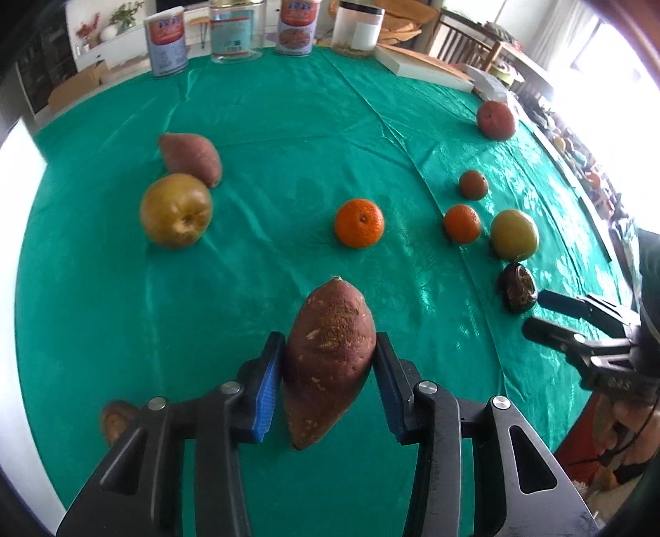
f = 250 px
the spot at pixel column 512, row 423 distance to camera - 0.05 m
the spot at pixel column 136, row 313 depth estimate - 0.13 m
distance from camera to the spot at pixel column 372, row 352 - 0.10 m
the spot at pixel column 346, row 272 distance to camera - 0.17 m
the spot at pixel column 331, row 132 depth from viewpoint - 0.22 m
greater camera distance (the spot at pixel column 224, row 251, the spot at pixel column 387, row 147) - the spot at pixel column 387, row 147
